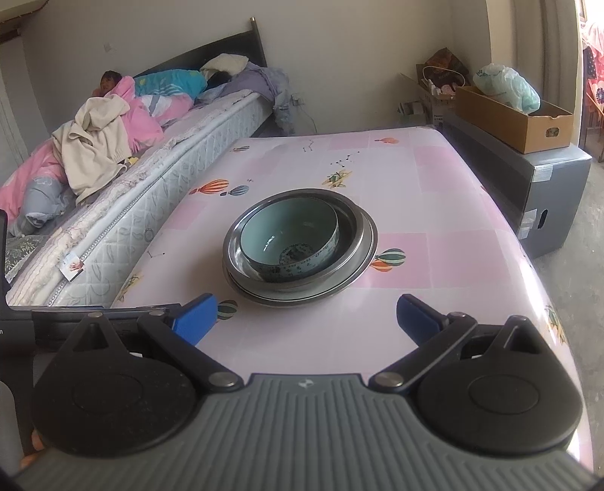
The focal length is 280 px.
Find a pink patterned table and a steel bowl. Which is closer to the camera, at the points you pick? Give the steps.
Pink patterned table: pixel (434, 212), depth ≈ 39.8 cm
Steel bowl: pixel (349, 227), depth ≈ 32.3 cm
Comparison: 32.3 < 39.8
Closer: steel bowl
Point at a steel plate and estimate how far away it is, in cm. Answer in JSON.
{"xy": [359, 272], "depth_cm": 29.1}
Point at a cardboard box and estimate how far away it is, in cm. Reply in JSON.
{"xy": [513, 117], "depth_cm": 61.0}
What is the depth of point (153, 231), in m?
0.812
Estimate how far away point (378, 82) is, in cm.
171.6
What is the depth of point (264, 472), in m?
0.032
